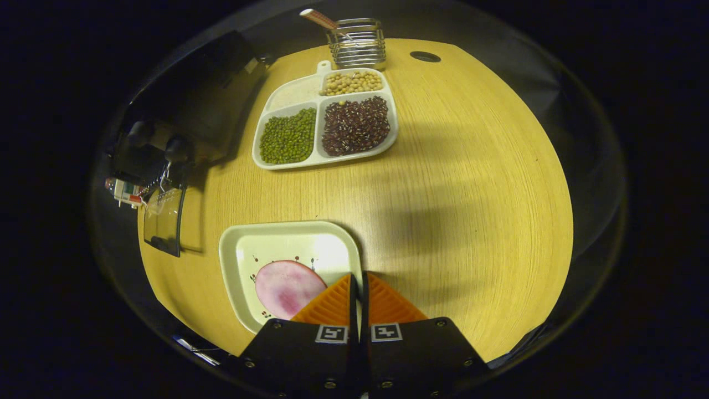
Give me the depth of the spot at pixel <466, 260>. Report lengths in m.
0.127 meters

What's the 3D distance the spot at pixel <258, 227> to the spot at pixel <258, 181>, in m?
0.062 meters

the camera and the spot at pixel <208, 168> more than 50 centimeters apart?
No

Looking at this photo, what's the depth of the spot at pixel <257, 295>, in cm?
14.4 centimeters

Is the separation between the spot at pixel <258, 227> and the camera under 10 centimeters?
No

